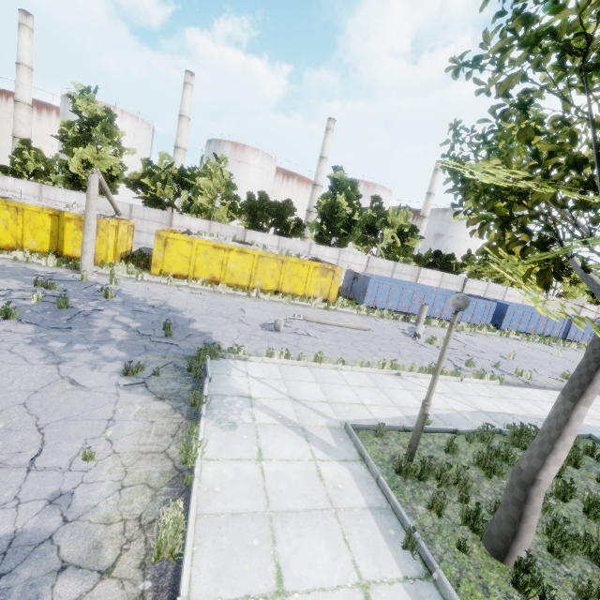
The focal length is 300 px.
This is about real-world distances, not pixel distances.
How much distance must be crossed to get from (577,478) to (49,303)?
50.6 feet

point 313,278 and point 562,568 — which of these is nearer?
point 562,568

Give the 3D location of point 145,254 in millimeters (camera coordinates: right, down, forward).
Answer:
(-11285, -3327, 21953)

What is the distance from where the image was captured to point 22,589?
2.89m

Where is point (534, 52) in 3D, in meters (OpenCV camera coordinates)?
(2.06, -2.17, 2.63)

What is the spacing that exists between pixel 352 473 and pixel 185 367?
15.7 feet

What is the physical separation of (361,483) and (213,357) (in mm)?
5110

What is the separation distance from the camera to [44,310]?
9.28 meters

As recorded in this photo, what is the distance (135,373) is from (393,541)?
19.5ft

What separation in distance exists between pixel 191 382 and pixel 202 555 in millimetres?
4002

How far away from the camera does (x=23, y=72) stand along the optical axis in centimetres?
4147

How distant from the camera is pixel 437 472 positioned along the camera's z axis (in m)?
5.61

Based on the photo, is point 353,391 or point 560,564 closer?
point 560,564

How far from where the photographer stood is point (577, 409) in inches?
152

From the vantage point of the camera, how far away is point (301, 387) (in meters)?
8.06

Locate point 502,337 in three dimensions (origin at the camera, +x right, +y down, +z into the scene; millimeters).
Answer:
(15279, 2800, 22688)

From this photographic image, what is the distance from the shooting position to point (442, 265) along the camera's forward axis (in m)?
36.8

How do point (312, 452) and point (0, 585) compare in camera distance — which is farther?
point (312, 452)

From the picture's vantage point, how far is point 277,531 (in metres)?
4.01

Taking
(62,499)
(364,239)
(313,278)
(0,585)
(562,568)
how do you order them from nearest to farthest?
(0,585) → (62,499) → (562,568) → (313,278) → (364,239)

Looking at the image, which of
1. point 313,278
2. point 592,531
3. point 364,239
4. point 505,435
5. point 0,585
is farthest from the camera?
point 364,239

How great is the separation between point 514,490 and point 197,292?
14.8 m

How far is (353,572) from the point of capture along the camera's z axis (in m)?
3.70
